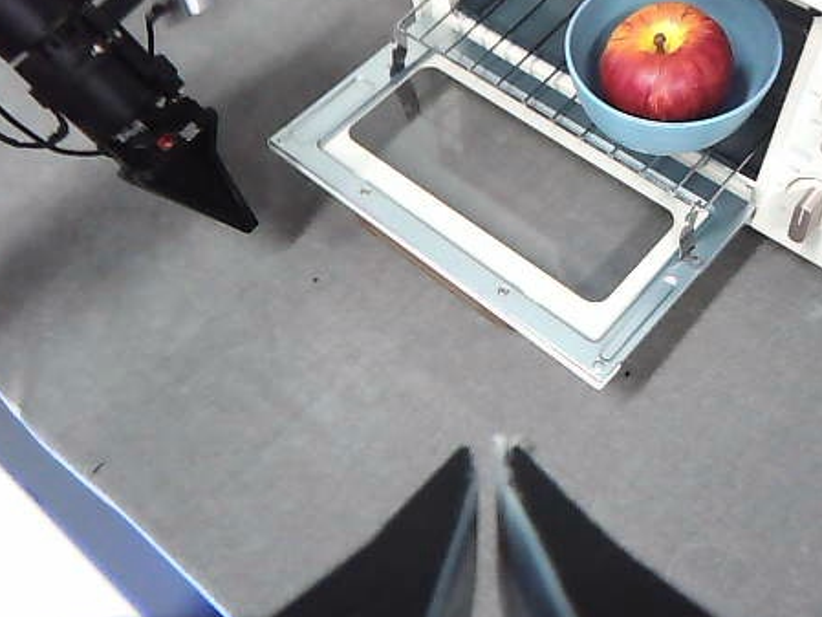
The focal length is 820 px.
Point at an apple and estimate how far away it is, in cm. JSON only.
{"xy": [665, 63], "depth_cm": 44.8}
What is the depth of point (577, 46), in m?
0.486
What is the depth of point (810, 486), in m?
0.478
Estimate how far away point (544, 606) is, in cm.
8.8
